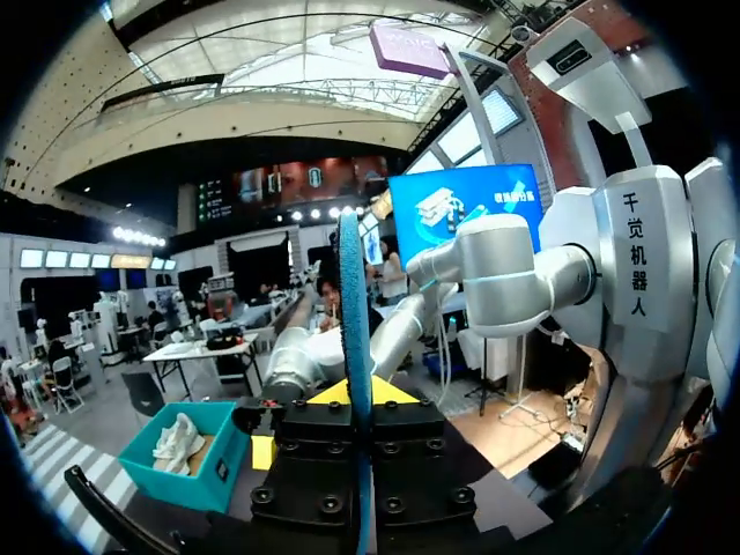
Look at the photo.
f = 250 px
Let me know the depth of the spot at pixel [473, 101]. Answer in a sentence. From where the picture was taken, the spot at pixel [473, 101] is about 1540 millimeters away.
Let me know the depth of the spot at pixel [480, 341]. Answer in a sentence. From where the picture was taken, the spot at pixel [480, 341] is about 1891 millimeters away.
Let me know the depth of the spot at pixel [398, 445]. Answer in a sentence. From where the picture was taken, the spot at pixel [398, 445] is about 65 millimeters away.
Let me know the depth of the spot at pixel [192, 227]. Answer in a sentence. From where the picture was taken, the spot at pixel [192, 227] is about 4844 millimeters away.
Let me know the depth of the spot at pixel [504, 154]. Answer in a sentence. From where the picture was taken, the spot at pixel [504, 154] is about 2148 millimeters away.
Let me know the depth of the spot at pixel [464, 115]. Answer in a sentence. From where the picture was taken, the spot at pixel [464, 115] is about 2621 millimeters away.
